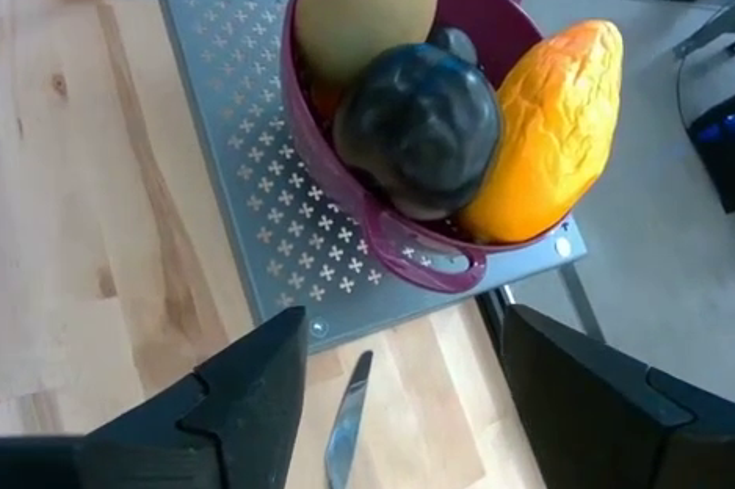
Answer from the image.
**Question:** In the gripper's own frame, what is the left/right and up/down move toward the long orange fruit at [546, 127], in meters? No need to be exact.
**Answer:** Aligning the claw with the long orange fruit at [546, 127] in the end effector's frame takes 0.05 meters right and 0.03 meters up.

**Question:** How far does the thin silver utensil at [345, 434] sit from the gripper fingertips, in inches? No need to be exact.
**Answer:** Looks like 11 inches.

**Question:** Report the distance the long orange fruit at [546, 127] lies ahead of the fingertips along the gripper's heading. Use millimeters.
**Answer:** 97 millimeters ahead.

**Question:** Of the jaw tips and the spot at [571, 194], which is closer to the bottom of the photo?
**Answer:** The jaw tips are closer to the bottom edge than the spot at [571, 194].

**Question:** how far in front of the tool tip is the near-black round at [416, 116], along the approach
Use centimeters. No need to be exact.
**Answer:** 6 centimeters along the approach axis.

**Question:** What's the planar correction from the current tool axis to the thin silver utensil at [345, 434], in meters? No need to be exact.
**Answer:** In the end effector's frame, pointing the fingers straight at the thin silver utensil at [345, 434] calls for a shift of 0.03 meters left and 0.19 meters down.

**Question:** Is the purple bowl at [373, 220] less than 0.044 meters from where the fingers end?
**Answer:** No

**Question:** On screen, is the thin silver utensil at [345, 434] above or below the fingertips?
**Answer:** In the image, the thin silver utensil at [345, 434] is below the fingertips.

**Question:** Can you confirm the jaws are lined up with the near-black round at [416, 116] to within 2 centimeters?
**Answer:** No

